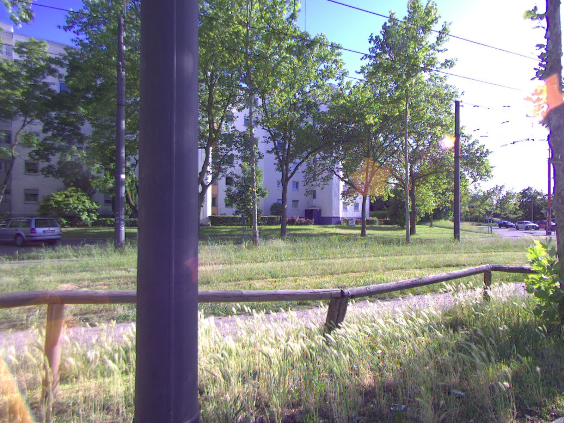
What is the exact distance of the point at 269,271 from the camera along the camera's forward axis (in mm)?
8441

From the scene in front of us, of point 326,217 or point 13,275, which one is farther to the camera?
point 326,217

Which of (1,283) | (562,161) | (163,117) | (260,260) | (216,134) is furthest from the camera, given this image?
(216,134)

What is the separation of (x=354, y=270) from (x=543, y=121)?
209 inches

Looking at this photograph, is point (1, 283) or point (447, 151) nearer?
point (1, 283)

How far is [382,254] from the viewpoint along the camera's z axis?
41.8 feet

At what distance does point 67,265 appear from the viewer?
957 cm

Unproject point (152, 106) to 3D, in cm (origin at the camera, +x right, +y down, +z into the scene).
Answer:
(-66, -52, 185)

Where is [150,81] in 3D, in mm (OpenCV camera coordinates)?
(-673, -642, 1848)

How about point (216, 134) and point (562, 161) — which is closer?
point (562, 161)

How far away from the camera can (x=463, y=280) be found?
730 cm

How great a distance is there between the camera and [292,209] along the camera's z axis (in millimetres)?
52818

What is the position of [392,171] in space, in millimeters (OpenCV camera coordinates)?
(11821, -4045, 36396)

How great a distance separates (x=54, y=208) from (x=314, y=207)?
1247 inches

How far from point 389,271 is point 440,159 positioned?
890 inches

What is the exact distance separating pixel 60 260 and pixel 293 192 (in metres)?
44.0

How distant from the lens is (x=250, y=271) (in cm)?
827

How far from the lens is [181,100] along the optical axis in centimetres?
196

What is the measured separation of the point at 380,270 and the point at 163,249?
834 cm

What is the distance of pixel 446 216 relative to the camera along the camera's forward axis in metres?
65.9

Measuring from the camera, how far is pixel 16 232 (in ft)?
59.7

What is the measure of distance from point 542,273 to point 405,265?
5627 millimetres

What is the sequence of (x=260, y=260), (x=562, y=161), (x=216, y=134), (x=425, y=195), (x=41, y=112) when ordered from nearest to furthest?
(x=562, y=161) → (x=260, y=260) → (x=216, y=134) → (x=41, y=112) → (x=425, y=195)
